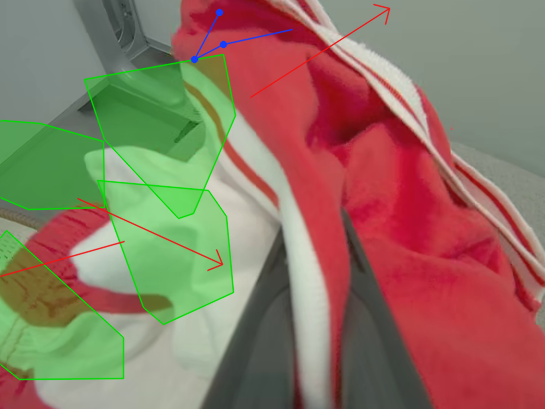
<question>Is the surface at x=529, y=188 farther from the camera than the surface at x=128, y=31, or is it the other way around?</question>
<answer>The surface at x=128, y=31 is the farther one.</answer>
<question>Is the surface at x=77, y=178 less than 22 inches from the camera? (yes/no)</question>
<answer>No.</answer>
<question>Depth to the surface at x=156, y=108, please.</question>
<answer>I'd estimate 29.6 inches.</answer>
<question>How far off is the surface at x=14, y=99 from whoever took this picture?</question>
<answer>Roughly 23.2 inches from the viewpoint.</answer>
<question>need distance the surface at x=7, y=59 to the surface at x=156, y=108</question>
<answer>Roughly 10.0 inches.</answer>
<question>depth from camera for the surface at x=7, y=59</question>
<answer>The camera is 21.7 inches from the surface at x=7, y=59.</answer>
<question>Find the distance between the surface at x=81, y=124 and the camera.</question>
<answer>The depth is 30.0 inches.</answer>
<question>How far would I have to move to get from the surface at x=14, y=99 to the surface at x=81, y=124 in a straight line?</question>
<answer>~6.9 inches</answer>
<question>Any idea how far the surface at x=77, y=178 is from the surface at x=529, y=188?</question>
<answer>About 27.0 inches apart.</answer>
